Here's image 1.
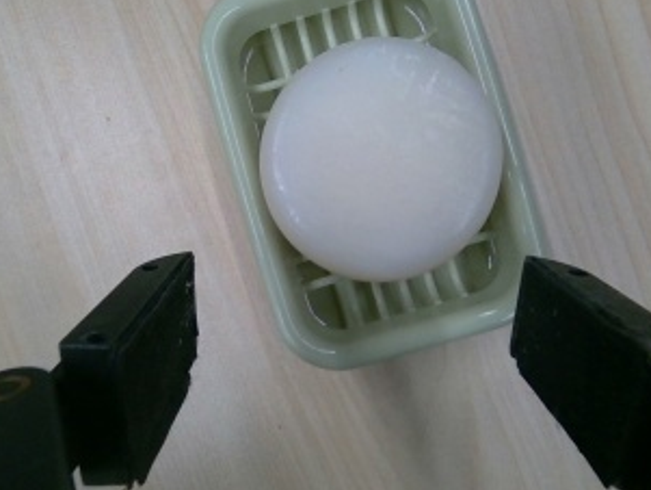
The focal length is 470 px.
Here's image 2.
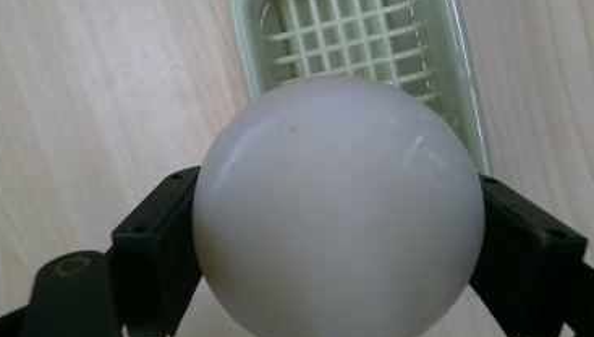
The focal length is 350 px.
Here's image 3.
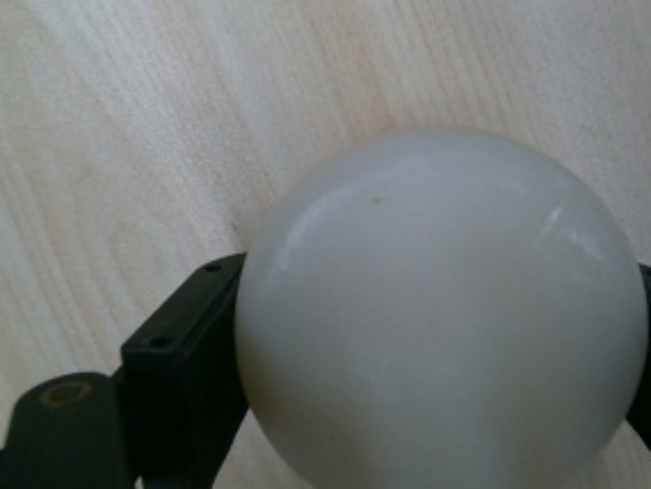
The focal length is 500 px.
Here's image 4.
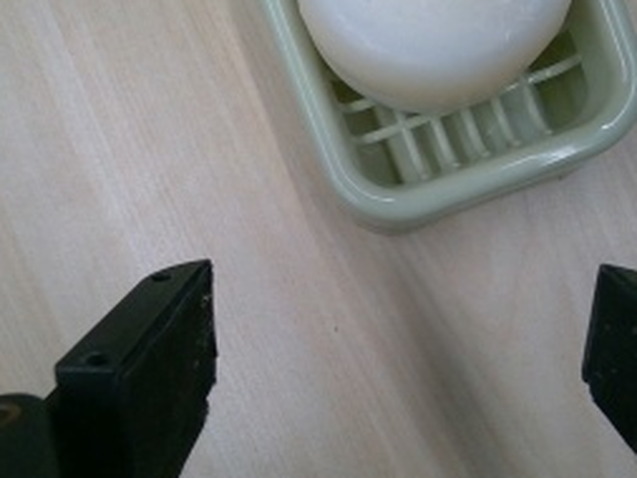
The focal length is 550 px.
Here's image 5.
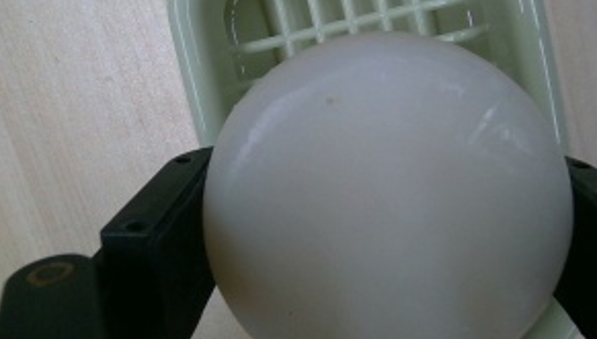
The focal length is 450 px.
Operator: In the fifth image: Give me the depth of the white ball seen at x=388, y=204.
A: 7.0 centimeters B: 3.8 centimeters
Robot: A
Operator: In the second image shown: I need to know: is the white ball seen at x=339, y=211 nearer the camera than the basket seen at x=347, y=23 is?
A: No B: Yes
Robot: B
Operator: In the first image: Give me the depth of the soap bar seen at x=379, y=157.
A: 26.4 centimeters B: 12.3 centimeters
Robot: B
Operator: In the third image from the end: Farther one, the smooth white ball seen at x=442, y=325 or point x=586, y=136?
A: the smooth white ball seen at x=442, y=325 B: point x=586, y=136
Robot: B
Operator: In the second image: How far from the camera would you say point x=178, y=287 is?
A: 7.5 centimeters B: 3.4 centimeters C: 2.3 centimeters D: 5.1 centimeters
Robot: A
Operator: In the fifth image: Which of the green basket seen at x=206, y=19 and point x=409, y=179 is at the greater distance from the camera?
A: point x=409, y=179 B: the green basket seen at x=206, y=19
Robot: B
